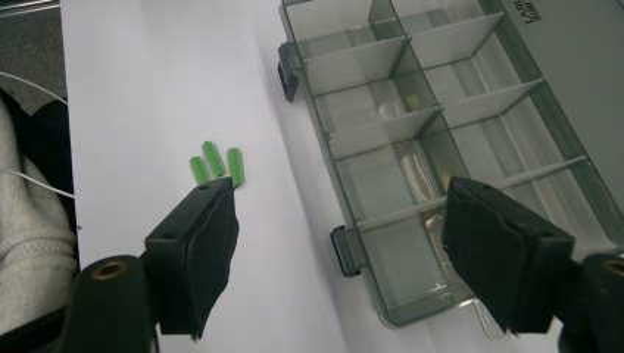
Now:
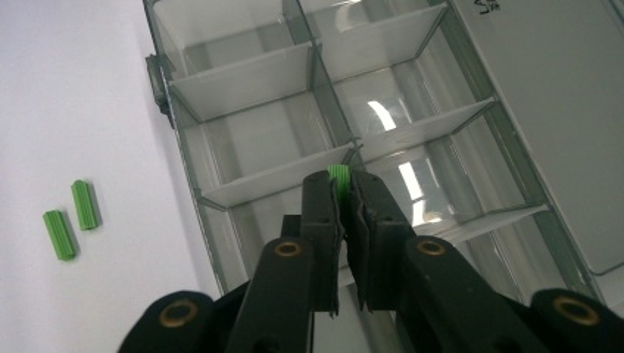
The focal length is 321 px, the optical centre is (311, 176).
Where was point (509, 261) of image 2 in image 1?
[550, 213]
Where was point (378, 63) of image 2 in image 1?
[443, 60]
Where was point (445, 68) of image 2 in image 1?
[495, 65]
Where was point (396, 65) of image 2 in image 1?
[456, 62]
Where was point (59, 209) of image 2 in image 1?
[201, 157]
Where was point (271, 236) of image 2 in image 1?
[361, 184]
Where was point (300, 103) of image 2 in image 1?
[383, 87]
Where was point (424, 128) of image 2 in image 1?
[486, 102]
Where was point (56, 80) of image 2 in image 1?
[196, 64]
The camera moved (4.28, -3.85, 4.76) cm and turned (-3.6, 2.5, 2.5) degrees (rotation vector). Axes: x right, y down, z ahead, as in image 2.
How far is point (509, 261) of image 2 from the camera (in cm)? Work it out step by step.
Same point in image 1: (550, 213)
Lens distortion: small
Without the rotation = (550, 213) rotated by (3.6, -2.5, -2.5) degrees = (529, 182)
Parallax in y = 182 - 261 = -79 px
Pixels from centre = 182 - 176 = 6 px
Depth = (focal length * move down - pixels from centre * move ahead) / parallax = (321 * (-3.85) - 6 * 4.76) / (-79) = (-1235.85 - 28.56) / (-79) = -1264.41 / (-79) = 16.0 cm
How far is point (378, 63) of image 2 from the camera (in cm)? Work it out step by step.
Same point in image 1: (443, 60)
Lens distortion: small
Without the rotation = (443, 60) rotated by (3.6, -2.5, -2.5) degrees = (424, 33)
Parallax in x = 424 - 378 = 46 px
Pixels from centre = 424 - 311 = 113 px
Depth = (focal length * move right - pixels from centre * move ahead) / parallax = (321 * 4.28 - 113 * 4.76) / 46 = (1373.88 - 537.88) / 46 = 836 / 46 = 18.2 cm
